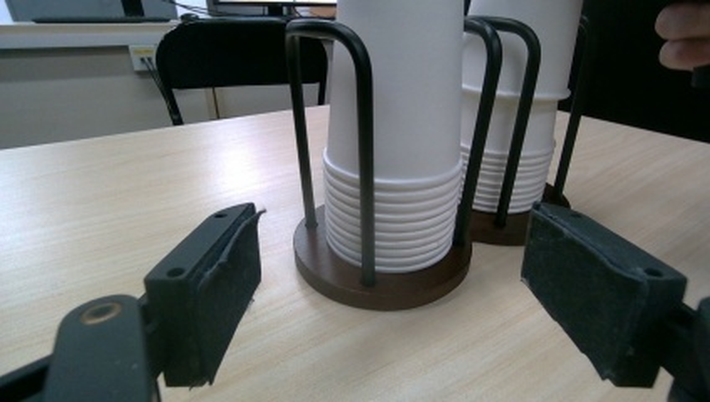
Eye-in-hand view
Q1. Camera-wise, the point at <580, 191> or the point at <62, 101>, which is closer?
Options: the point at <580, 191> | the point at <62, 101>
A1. the point at <580, 191>

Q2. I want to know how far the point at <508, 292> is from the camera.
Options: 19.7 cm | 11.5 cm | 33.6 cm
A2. 19.7 cm

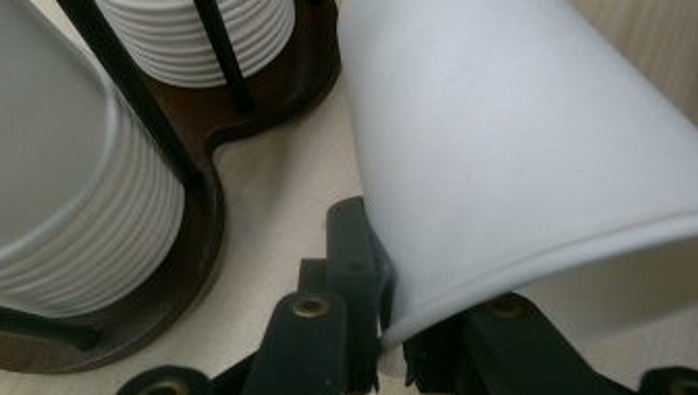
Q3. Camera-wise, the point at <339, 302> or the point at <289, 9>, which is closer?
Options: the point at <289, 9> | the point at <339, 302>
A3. the point at <339, 302>

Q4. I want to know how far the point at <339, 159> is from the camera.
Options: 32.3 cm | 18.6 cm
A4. 18.6 cm

